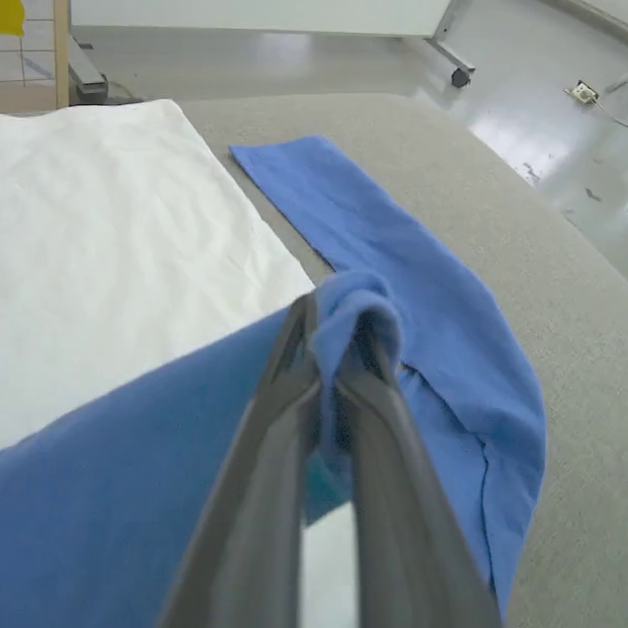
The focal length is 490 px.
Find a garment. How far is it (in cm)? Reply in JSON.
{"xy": [467, 377], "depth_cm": 28.7}
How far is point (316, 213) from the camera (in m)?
0.36
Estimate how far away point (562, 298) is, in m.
0.41
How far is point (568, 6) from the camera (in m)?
2.97
